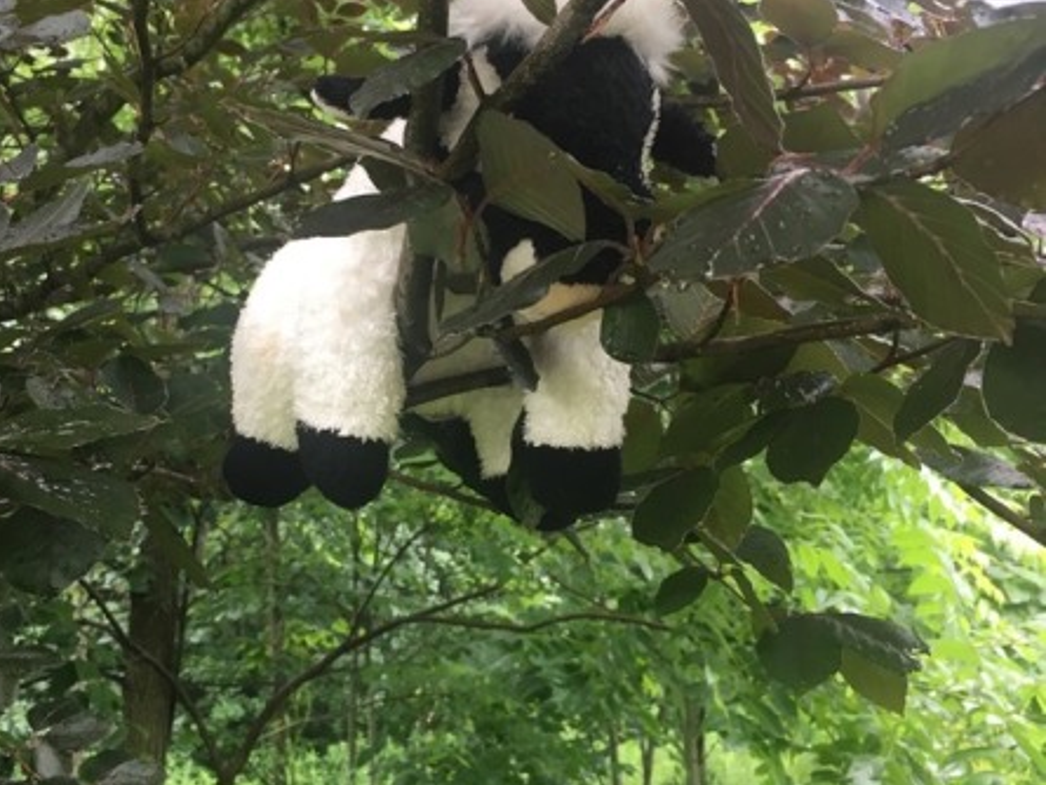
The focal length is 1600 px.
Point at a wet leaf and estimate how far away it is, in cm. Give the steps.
Position in the image: (758, 224)
Edges: (652, 264), (854, 191)
Apparent size = sqrt((854 - 652)^2 + (264 - 191)^2) = 215 px
Actual size ≈ 7.0 cm
Distance = focal length * actual size / apparent size = 1600 * 7.0 / 215 = 52.1 cm
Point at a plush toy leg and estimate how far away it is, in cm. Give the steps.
Position in the image: (318, 370)
Edges: (287, 501), (358, 168)
Apparent size = sqrt((358 - 287)^2 + (501 - 168)^2) = 340 px
Actual size ≈ 15.6 cm
Distance = focal length * actual size / apparent size = 1600 * 15.6 / 340 = 73.4 cm
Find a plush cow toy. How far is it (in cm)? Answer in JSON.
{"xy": [353, 283], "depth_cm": 73.2}
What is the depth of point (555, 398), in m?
0.712
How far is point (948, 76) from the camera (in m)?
0.526
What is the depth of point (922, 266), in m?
0.552
